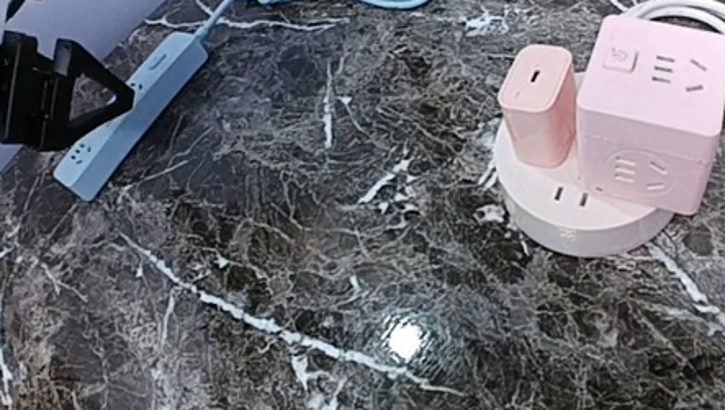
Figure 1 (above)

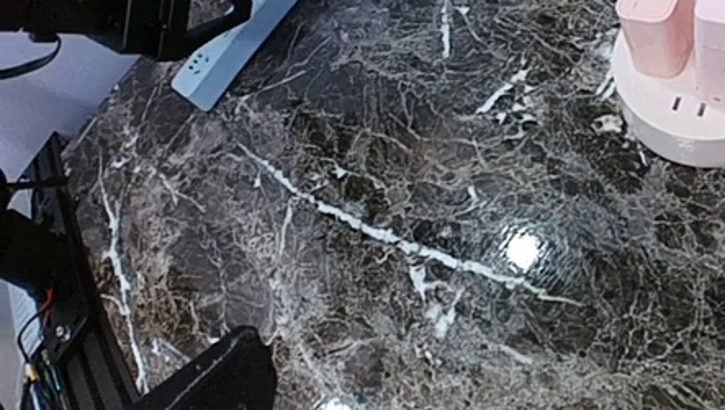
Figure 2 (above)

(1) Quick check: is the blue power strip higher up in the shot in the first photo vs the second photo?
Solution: no
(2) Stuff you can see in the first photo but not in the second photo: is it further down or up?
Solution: up
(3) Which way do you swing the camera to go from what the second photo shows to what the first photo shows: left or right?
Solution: right
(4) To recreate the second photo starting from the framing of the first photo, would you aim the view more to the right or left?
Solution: left
